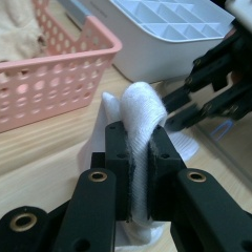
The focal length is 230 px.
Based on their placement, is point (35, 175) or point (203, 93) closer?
point (35, 175)

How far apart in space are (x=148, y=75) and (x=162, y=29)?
10.3 cm

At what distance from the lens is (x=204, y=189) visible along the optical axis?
0.07 m

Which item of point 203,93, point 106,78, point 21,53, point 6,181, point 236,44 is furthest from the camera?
point 203,93

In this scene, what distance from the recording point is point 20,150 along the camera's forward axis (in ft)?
0.67

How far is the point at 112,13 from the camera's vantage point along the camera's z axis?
12.10 inches

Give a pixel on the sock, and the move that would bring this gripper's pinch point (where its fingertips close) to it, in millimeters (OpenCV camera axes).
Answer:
(142, 105), offset (5, -17, -3)

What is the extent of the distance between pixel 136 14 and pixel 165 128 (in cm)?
28.8

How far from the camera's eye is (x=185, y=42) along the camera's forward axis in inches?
12.08

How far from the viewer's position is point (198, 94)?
14.72 inches

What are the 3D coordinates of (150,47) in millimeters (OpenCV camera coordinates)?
(31, -99, 291)

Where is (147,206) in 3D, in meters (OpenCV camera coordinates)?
(0.008, 0.030, 0.087)

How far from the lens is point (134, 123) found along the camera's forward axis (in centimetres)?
10.3

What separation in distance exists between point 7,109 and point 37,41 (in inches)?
4.18

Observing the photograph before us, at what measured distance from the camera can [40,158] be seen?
0.21 meters

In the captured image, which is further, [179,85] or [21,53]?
[179,85]

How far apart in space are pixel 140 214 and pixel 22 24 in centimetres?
25.5

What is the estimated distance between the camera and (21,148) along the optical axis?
0.21 metres
